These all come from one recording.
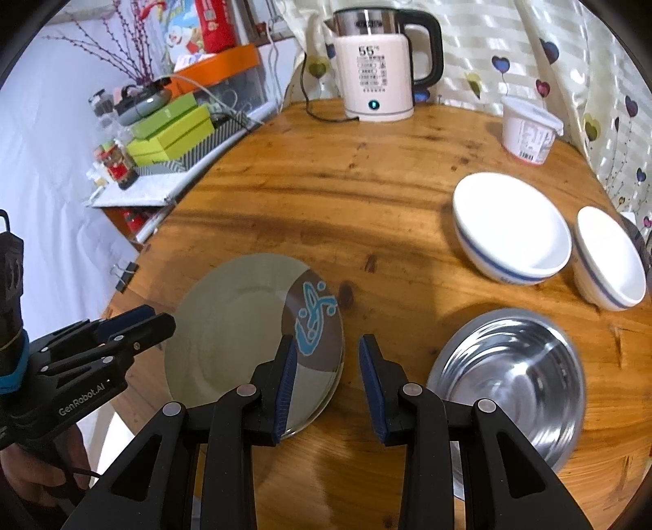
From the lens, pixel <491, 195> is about 175 mm away.
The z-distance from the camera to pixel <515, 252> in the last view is 167 mm.
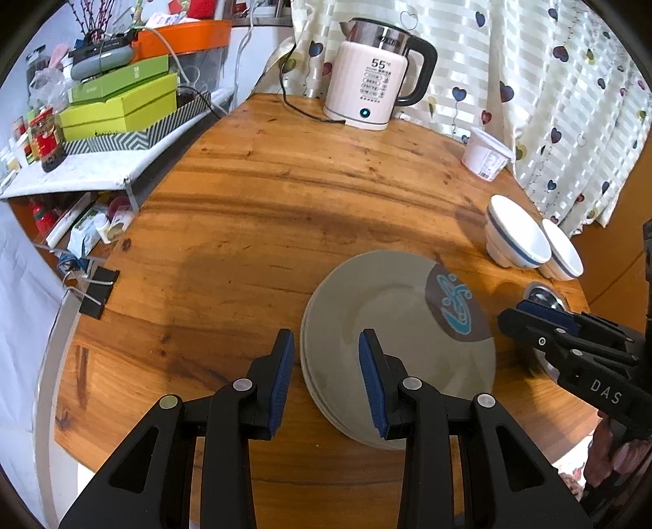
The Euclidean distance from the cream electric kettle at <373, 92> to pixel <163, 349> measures 499 mm.
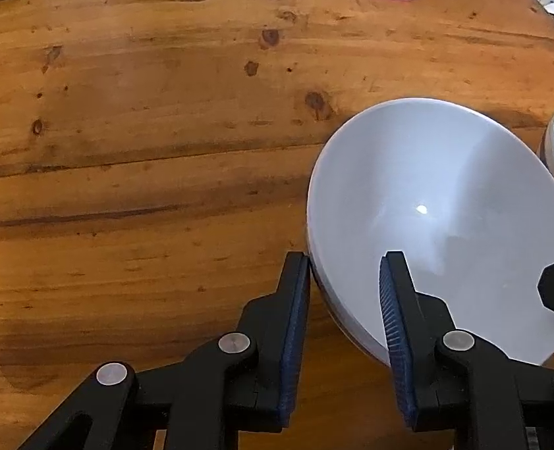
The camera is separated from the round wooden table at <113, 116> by 216 mm.
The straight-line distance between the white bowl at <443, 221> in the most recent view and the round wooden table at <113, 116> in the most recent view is 185 mm.
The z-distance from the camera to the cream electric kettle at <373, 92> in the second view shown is 373 mm.
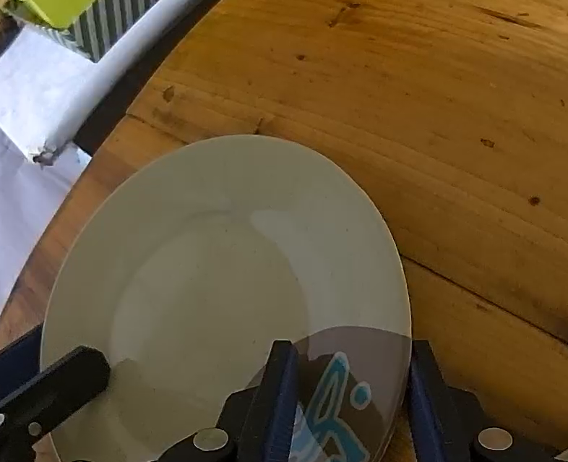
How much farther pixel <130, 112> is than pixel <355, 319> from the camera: 116 mm.
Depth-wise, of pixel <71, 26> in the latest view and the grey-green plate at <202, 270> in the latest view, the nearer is the grey-green plate at <202, 270> in the latest view.
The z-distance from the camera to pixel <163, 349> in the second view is 149 mm.
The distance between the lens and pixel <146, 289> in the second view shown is 172 mm.
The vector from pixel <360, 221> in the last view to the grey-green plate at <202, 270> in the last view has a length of 63 mm.
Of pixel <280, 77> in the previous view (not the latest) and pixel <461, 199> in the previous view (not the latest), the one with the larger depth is pixel <280, 77> in the previous view (not the latest).
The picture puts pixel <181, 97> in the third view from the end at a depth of 355 mm.
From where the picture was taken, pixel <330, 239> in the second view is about 238 mm away.
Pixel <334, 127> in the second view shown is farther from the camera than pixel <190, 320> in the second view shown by 246 mm.
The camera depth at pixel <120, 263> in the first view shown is 856 mm.
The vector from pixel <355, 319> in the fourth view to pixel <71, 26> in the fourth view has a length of 272 mm.
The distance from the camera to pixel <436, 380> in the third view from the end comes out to 151 mm.
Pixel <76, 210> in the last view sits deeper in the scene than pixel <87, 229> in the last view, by 42 mm.
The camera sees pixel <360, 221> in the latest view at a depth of 126 mm.
